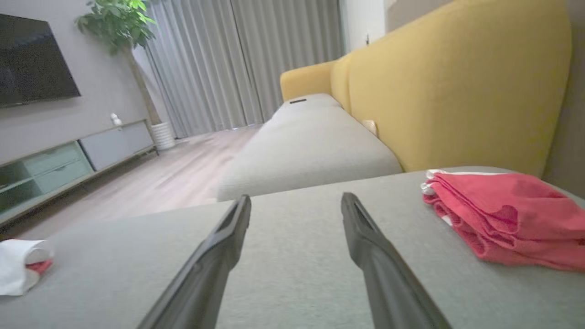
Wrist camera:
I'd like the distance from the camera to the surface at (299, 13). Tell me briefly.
Looks like 3.17 m.

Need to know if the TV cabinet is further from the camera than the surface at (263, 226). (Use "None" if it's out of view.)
yes

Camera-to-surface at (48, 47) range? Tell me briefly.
It's 2.01 m away.

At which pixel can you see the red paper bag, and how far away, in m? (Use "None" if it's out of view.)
None

